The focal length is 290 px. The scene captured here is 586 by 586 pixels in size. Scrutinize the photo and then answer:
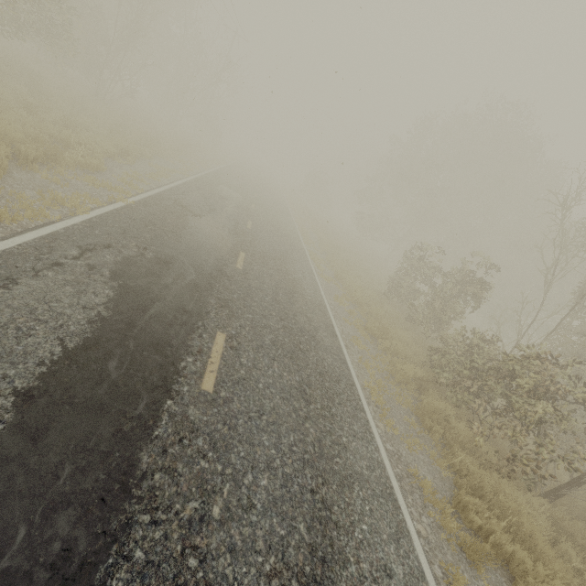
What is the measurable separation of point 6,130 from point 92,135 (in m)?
5.16

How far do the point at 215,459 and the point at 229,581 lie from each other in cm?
111

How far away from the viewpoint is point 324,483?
4.12m

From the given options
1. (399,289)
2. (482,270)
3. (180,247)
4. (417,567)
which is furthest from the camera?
(482,270)

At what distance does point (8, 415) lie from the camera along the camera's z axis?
2748 mm

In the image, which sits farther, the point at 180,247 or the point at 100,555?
the point at 180,247

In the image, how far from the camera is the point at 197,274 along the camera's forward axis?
276 inches

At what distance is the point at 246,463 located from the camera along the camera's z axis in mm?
3670

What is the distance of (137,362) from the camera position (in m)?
4.01

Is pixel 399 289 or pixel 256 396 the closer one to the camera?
pixel 256 396

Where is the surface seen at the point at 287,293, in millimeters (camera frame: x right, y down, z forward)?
(-189, 15, 9320)

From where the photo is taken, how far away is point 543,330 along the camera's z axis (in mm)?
27750

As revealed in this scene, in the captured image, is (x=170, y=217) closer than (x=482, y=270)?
Yes

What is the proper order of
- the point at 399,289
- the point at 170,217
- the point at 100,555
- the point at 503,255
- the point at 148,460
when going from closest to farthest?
the point at 100,555, the point at 148,460, the point at 170,217, the point at 399,289, the point at 503,255

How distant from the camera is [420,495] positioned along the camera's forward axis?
542 cm

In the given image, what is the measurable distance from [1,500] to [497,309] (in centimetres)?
3358

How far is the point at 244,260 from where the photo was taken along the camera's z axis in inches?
376

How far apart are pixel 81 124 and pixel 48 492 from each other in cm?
1441

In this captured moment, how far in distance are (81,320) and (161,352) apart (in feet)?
3.75

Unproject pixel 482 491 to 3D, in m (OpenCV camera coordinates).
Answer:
(4.00, 4.17, 6.17)
